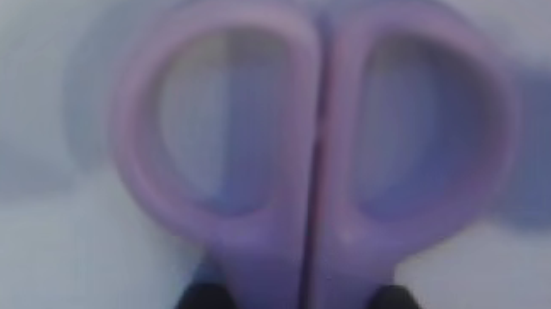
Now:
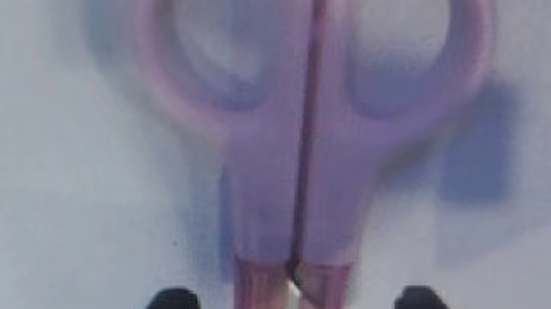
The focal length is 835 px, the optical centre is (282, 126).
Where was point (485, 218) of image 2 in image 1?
out of view
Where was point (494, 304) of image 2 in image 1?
out of view
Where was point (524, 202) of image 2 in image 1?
out of view
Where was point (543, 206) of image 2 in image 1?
out of view
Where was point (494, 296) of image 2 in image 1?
out of view
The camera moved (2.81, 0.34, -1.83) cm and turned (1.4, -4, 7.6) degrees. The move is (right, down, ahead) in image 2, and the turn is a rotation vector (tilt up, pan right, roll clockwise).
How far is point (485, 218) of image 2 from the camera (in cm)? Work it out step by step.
Same point in image 1: out of view, so can't triangulate
Estimated depth ≈ 13.7 cm
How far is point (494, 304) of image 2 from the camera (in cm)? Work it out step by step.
Same point in image 1: out of view, so can't triangulate
Estimated depth ≈ 14.2 cm
